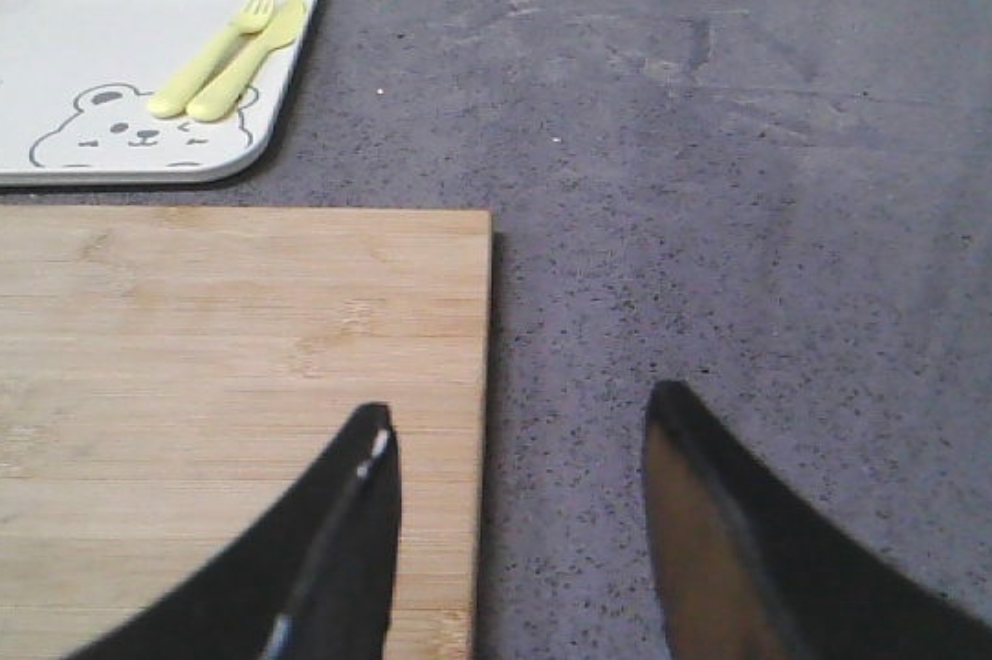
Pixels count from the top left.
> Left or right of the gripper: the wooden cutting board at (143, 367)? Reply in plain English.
With the gripper as reference, the wooden cutting board at (143, 367) sits to the left.
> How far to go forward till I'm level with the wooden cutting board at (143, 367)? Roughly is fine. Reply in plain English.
The along-axis distance from the fingertips to the wooden cutting board at (143, 367) works out to 20 cm.
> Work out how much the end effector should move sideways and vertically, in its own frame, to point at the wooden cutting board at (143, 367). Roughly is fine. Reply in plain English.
The in-plane displacement from the gripper axis to the wooden cutting board at (143, 367) amounts to 14 cm left and 10 cm down.
